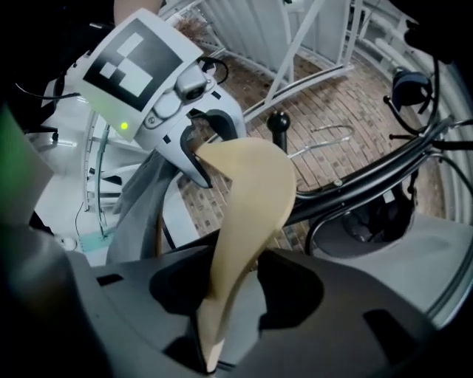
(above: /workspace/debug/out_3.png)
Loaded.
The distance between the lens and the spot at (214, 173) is 74.1 centimeters.
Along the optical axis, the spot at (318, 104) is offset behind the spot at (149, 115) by 41.4 centimeters.
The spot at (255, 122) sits 64.0 centimeters from the camera.
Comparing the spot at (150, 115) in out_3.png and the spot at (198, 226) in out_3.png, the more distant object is the spot at (198, 226) in out_3.png.
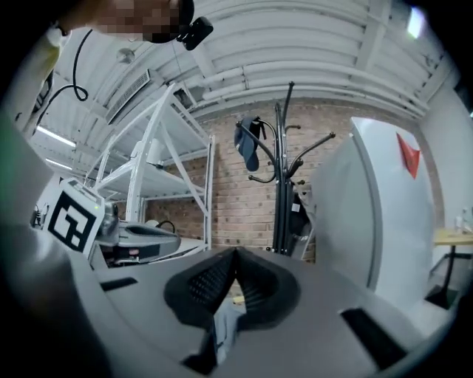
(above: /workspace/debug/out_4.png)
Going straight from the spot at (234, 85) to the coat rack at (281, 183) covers 116.4 centimeters.
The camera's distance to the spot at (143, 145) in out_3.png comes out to 9.2 centimeters.
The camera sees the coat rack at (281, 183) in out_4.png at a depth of 37.9 centimeters.
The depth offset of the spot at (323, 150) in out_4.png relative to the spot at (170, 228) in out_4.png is -21.3 centimeters.
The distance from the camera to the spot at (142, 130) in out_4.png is 63.1 centimeters.
